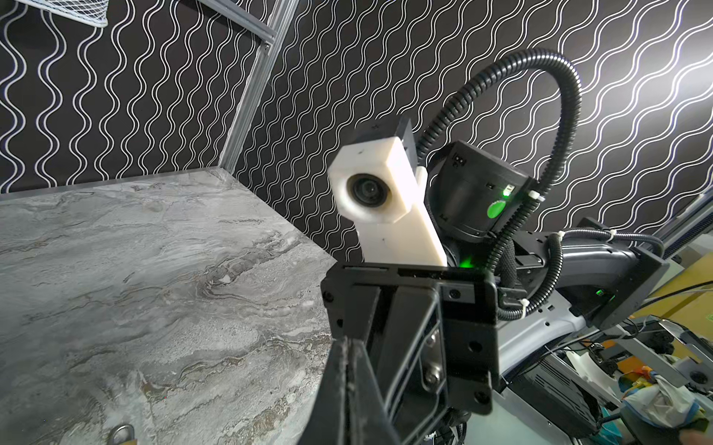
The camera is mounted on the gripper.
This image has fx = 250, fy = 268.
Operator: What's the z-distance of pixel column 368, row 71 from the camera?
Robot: About 62.6cm.
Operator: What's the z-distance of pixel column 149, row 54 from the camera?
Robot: About 48.2cm.
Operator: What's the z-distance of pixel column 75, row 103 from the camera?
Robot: About 43.0cm.
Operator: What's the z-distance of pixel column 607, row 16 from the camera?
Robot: About 45.0cm.
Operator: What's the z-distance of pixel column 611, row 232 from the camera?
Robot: About 32.0cm.
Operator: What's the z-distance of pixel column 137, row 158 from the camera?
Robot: About 57.6cm.
